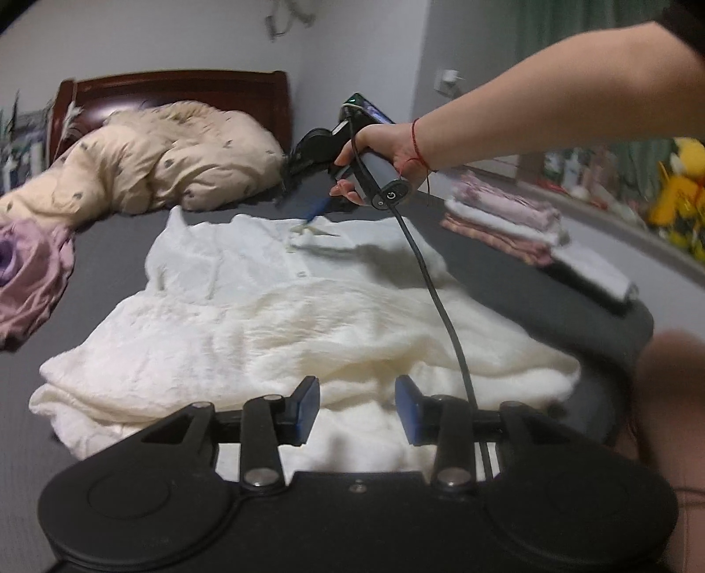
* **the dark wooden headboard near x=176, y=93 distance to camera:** 138.2 cm.
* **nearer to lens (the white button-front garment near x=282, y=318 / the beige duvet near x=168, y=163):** The white button-front garment.
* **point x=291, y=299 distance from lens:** 25.0 cm.
